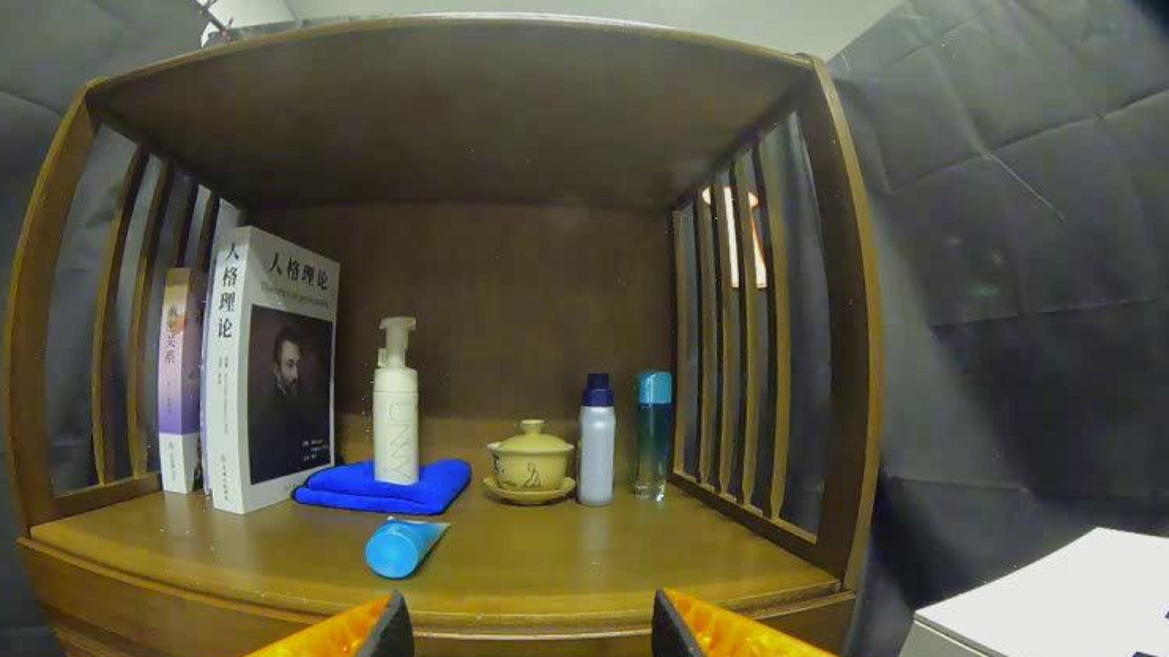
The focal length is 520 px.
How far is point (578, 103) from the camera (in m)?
0.340
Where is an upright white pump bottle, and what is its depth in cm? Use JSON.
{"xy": [396, 405], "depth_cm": 47.5}
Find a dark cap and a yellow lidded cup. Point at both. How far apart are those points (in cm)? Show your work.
Dark cap: at (599, 391), depth: about 47.4 cm
Yellow lidded cup: at (531, 459), depth: about 45.7 cm
Offset across the image: about 9.3 cm
Depth offset = 47.4 - 45.7 = 1.7 cm
Straight-line distance = sqrt(offset across the image^2 + depth offset^2) = sqrt(9.3^2 + 1.7^2) = 9.5 cm
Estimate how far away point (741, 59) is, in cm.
25.5
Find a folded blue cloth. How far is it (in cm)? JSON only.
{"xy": [372, 495], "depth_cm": 42.5}
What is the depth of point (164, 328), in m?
0.394
